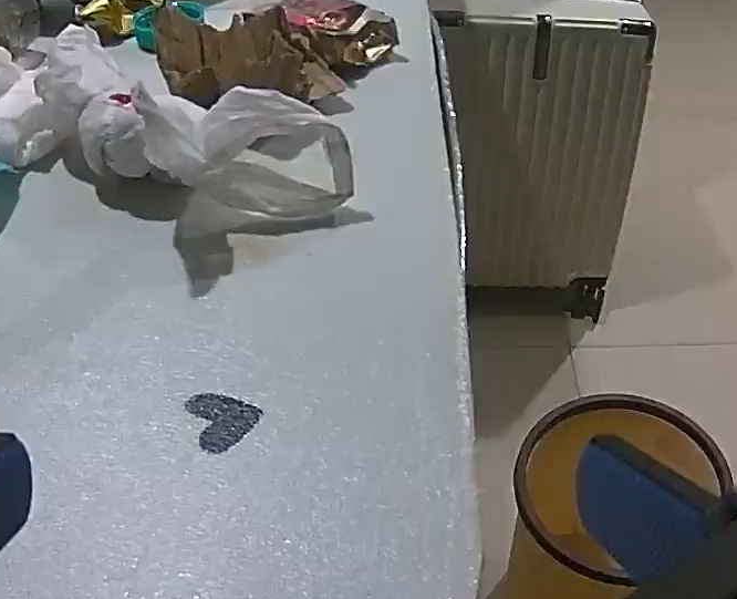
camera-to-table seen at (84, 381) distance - 297 mm
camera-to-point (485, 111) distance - 1168 mm
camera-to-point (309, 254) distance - 355 mm
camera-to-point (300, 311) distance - 327 mm
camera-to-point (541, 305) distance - 1445 mm
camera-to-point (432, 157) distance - 412 mm
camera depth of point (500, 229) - 1309 mm
